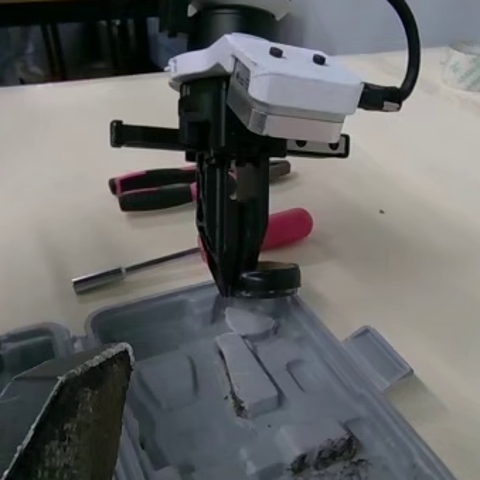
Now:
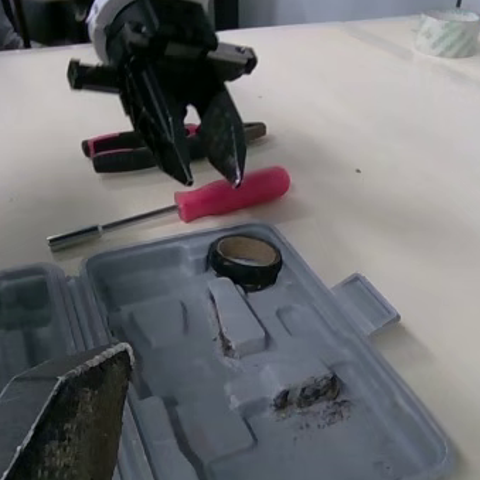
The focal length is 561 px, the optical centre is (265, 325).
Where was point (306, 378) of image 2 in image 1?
[323, 441]
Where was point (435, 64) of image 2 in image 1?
[462, 98]
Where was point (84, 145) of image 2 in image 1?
[111, 183]
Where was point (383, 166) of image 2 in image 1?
[407, 208]
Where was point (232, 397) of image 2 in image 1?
[249, 462]
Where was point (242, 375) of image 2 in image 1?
[257, 438]
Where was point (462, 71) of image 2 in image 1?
out of view
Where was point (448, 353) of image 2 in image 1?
[469, 414]
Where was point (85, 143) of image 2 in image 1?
[112, 181]
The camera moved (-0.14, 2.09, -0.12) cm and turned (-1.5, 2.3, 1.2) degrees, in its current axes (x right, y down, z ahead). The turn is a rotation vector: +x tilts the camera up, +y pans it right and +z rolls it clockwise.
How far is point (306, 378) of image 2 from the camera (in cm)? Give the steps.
In image 1: (323, 441)
Lens distortion: small
Corrected for the turn = (323, 441) rotated by (1.5, -2.3, -1.2) degrees = (302, 424)
Parallax in y = 424 − 378 = 46 px
Pixels from centre = 424 − 325 = 99 px
Depth = (focal length × move down − pixels from centre × move ahead) ÷ parallax = (561 × 2.09 − 99 × (-0.12)) ÷ 46 = (1172.49 − (-11.88)) ÷ 46 = 1184.37 ÷ 46 = 25.7 cm
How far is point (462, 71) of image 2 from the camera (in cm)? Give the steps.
In image 1: out of view, so can't triangulate
Depth by eye ≈ 63.7 cm
